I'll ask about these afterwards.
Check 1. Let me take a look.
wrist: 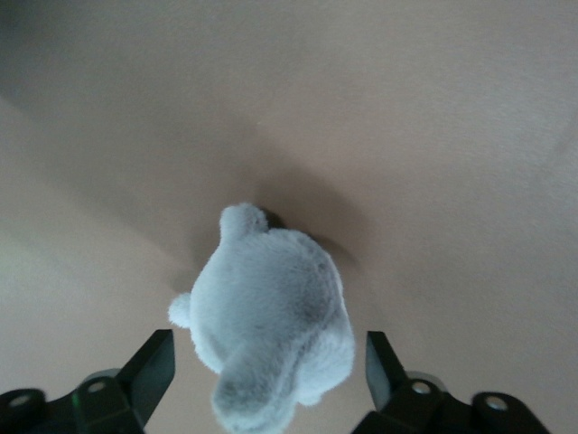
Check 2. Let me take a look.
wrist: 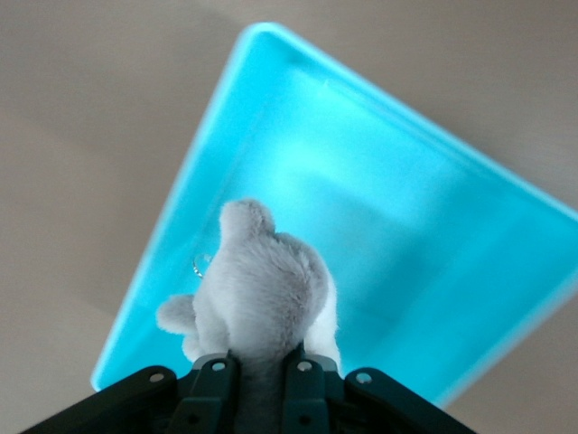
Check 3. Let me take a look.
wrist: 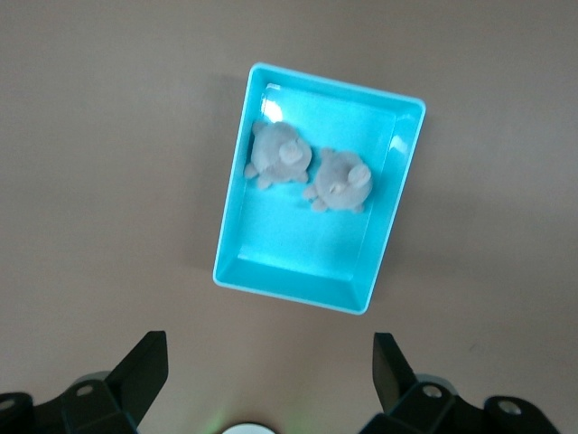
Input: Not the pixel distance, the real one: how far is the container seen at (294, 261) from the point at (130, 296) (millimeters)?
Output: approximately 313 mm
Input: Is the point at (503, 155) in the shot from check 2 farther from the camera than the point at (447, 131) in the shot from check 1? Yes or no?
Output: yes
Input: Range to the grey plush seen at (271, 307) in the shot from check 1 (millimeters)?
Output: approximately 142 mm
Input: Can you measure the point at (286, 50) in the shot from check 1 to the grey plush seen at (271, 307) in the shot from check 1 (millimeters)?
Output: approximately 115 mm
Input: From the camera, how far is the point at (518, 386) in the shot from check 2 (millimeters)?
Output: approximately 367 mm
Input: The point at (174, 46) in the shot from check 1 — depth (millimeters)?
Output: approximately 170 mm
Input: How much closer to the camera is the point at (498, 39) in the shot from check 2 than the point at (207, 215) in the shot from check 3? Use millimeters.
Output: 356 mm
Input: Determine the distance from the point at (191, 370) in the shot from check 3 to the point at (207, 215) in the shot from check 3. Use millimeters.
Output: approximately 314 mm
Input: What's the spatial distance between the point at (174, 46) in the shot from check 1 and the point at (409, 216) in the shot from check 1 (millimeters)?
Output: approximately 144 mm
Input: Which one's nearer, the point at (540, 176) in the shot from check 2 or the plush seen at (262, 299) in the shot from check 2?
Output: the plush seen at (262, 299) in the shot from check 2
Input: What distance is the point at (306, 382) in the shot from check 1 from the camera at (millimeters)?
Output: approximately 141 mm
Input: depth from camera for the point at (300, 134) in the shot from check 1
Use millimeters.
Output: approximately 173 mm
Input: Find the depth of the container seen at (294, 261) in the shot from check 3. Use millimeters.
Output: approximately 627 mm
